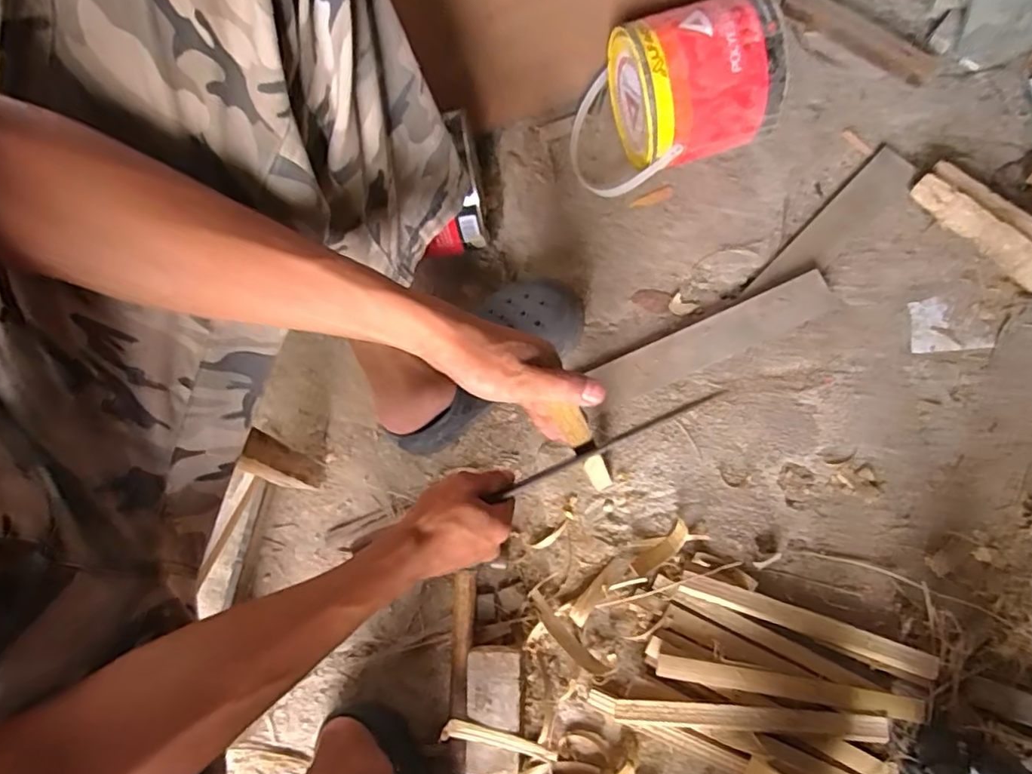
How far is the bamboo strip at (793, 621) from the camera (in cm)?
63.3
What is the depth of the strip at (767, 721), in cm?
60.5
